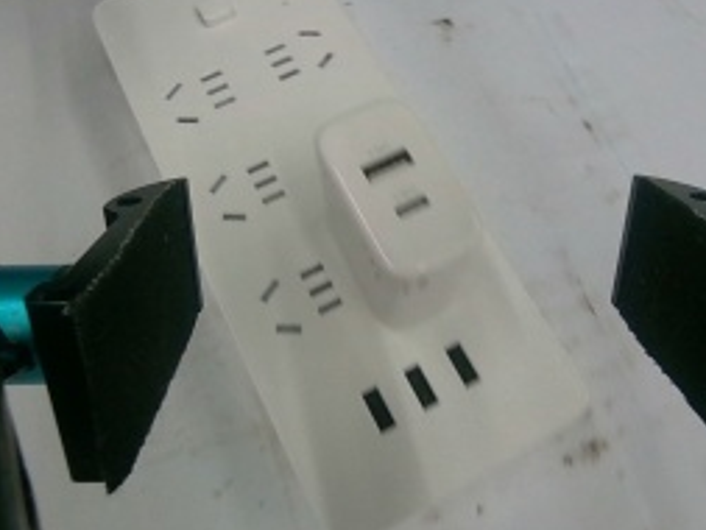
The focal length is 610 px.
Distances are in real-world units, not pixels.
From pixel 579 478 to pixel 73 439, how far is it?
166 millimetres

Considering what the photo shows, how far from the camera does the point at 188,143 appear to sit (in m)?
0.208

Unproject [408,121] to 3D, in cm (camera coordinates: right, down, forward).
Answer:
(1.4, -3.6, 15.2)

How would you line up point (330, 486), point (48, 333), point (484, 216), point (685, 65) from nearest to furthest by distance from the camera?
1. point (48, 333)
2. point (330, 486)
3. point (484, 216)
4. point (685, 65)

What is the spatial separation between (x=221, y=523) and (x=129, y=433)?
0.123 m

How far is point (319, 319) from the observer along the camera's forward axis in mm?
185

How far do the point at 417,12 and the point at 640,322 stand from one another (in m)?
0.195

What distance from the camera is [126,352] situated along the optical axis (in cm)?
8.5

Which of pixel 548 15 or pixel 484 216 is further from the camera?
pixel 548 15

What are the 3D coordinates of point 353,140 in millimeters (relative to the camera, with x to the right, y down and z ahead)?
(0, -31, 151)

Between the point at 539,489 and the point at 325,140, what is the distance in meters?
0.130

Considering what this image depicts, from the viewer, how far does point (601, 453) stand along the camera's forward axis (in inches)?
7.76

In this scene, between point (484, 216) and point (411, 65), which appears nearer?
point (484, 216)

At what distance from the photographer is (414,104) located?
24.5 centimetres

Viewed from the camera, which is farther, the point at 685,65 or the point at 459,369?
the point at 685,65

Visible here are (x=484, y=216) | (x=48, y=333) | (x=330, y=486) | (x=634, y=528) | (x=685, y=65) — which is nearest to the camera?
(x=48, y=333)

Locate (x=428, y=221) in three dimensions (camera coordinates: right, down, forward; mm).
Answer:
(18, -10, 143)

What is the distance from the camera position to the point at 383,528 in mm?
164

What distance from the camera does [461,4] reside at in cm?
26.3

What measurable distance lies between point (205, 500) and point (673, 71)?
9.62 inches

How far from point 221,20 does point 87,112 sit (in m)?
0.071

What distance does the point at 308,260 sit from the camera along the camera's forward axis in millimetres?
192

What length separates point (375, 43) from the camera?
257mm
